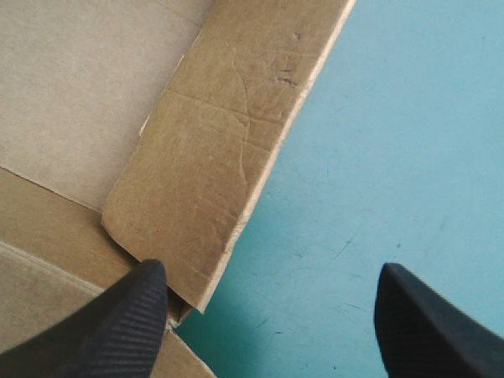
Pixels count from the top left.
<question>If this photo were cropped to just its left half, would most of the box at (x=60, y=189) survive the crop?
A. no B. yes</question>
<answer>B</answer>
<question>If the smooth teal-green cover at (x=407, y=165) were slid straight up to the top edge of the photo, would it still be in the right half?
A. yes B. no</question>
<answer>A</answer>
<question>In an unaltered print of this photo, which half, right or left, should you tell a friend to check for the part of the smooth teal-green cover at (x=407, y=165)?
A. right B. left</question>
<answer>A</answer>
